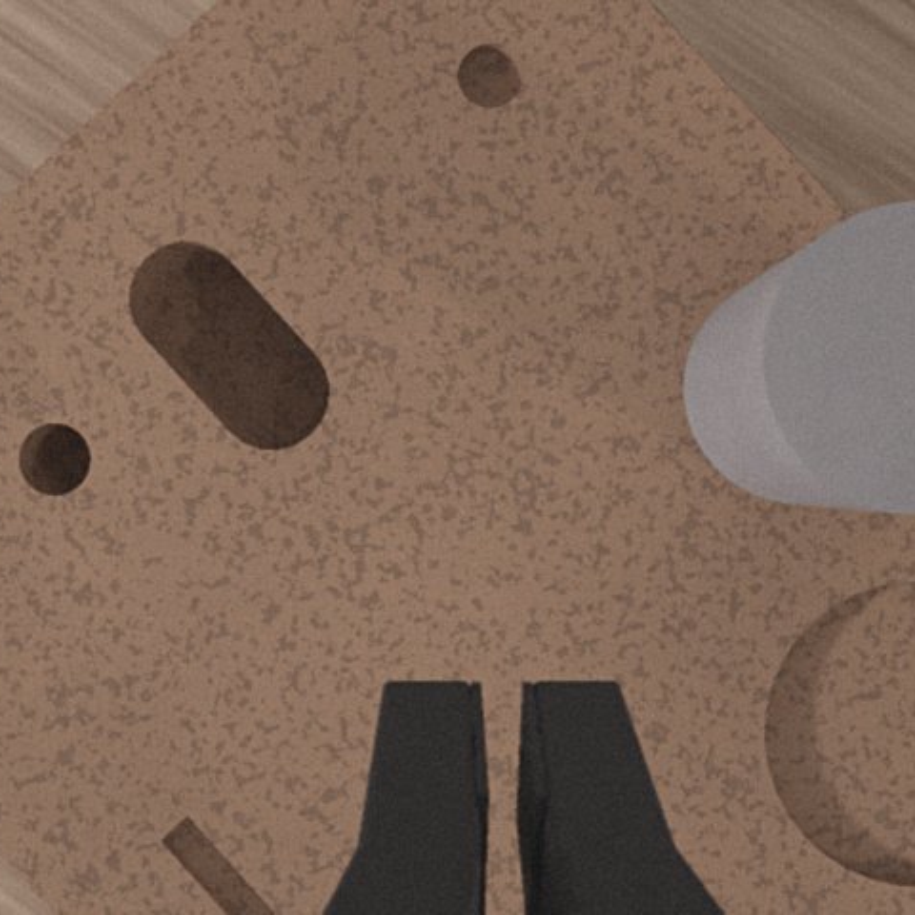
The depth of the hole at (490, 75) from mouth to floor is 0.5 cm.
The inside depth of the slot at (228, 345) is 2.5 cm.
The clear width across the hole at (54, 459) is 1.3 cm.
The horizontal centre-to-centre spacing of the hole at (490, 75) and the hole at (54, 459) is 10.2 cm.
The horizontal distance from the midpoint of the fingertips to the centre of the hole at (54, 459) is 8.4 cm.
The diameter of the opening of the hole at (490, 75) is 1.1 cm.
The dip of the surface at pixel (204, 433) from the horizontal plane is 0°.
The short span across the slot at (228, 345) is 2.1 cm.
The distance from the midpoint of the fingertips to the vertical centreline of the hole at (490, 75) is 10.2 cm.
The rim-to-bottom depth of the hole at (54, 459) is 2.0 cm.
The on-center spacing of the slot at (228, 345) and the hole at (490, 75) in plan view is 6.6 cm.
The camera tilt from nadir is 1°.
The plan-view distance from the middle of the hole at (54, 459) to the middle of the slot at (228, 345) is 3.7 cm.
